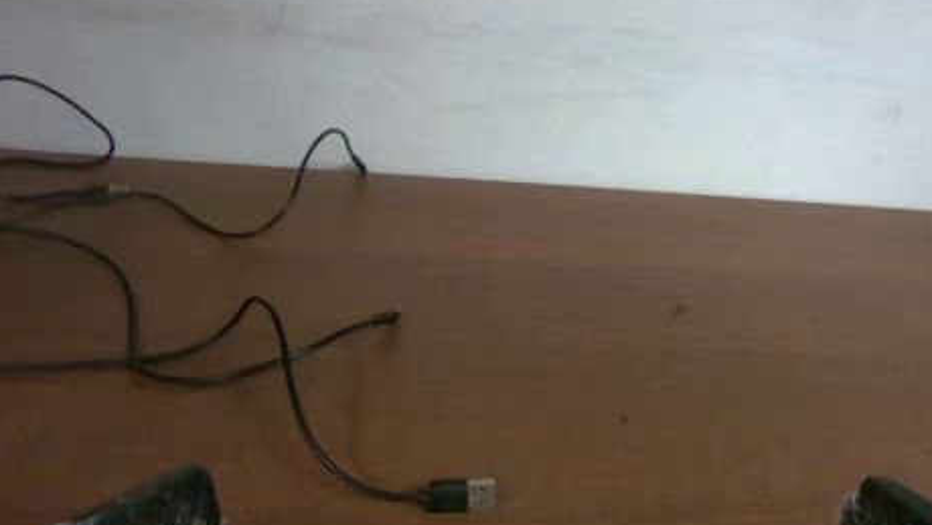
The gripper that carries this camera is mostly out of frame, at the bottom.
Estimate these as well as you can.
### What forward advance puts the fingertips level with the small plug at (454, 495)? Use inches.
That'd be 6.0 inches.

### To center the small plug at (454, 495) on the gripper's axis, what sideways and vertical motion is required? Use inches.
The in-plane displacement from the gripper axis to the small plug at (454, 495) amounts to 1.7 inches to the left and 5.9 inches down.

